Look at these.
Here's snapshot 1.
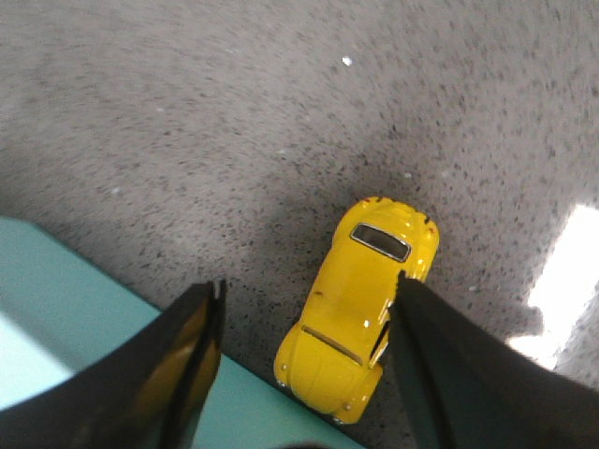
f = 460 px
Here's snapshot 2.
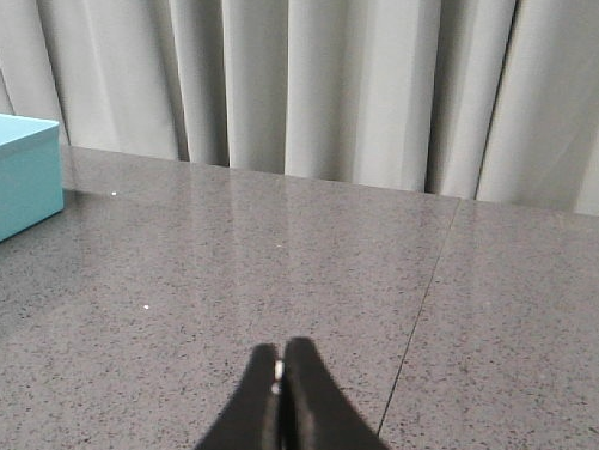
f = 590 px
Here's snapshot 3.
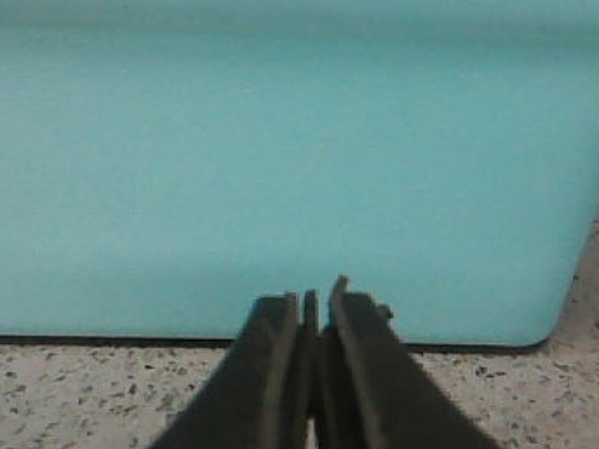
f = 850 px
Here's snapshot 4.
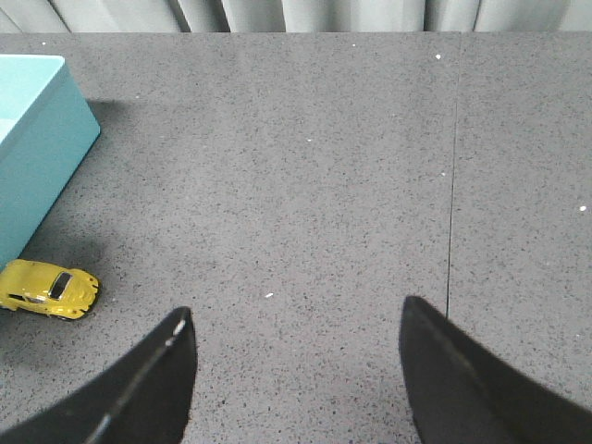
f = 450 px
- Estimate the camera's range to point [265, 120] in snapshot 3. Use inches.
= 7.1
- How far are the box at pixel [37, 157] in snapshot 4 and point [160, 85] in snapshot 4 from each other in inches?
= 7.7
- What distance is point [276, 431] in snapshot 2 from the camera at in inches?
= 3.3
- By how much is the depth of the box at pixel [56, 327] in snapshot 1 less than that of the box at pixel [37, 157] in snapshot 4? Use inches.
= 11.6
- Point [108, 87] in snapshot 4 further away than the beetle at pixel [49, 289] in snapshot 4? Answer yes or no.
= Yes
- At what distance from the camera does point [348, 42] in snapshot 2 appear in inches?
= 28.4
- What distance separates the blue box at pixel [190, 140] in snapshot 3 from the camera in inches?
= 7.2
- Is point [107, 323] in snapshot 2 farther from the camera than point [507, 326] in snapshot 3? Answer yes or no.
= Yes
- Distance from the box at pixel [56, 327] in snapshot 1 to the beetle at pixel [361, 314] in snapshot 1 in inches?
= 4.8
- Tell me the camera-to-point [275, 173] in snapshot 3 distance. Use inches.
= 7.4
